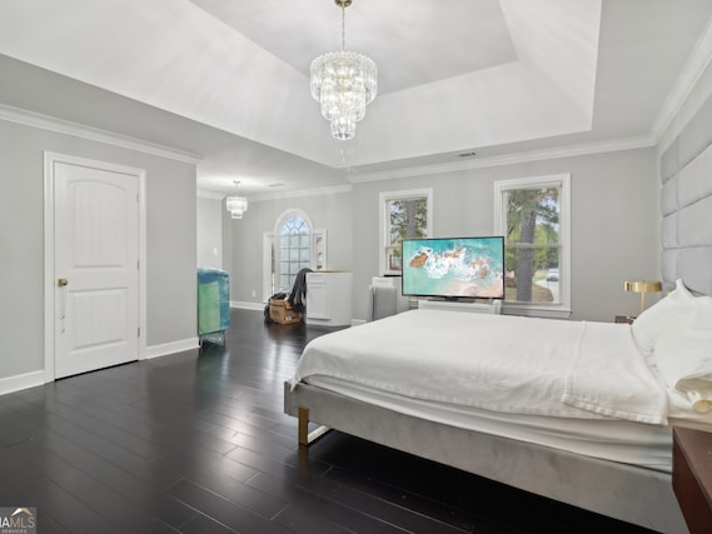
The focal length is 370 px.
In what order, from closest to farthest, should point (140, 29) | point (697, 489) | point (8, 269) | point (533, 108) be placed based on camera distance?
1. point (697, 489)
2. point (140, 29)
3. point (8, 269)
4. point (533, 108)

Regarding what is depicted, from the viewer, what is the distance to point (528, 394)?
158 cm

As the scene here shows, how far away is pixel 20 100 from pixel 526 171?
522 cm

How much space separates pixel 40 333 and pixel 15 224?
3.34 ft

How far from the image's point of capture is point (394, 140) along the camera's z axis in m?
4.93

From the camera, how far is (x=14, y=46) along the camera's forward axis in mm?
2432

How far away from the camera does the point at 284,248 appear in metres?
8.13

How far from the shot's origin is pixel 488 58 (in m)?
3.60

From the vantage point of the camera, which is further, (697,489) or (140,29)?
(140,29)

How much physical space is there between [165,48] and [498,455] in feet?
11.9

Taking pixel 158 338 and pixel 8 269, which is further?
pixel 158 338

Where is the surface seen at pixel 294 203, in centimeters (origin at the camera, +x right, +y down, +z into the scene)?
(-130, -136, 786)

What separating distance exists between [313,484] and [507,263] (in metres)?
3.90

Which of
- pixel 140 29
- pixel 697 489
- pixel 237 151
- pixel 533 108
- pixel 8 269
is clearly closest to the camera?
pixel 697 489

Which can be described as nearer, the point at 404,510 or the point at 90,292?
the point at 404,510

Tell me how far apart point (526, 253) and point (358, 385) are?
3.60m

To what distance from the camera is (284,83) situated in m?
3.93

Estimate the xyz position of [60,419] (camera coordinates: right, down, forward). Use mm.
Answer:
(-2114, 1093, 2649)

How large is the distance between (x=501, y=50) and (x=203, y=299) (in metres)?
4.51

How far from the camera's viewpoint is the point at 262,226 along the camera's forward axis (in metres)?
8.31

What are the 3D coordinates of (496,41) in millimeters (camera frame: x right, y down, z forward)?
(1253, -2011, 3297)

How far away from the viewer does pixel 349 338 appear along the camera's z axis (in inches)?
90.4

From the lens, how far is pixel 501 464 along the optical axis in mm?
1647
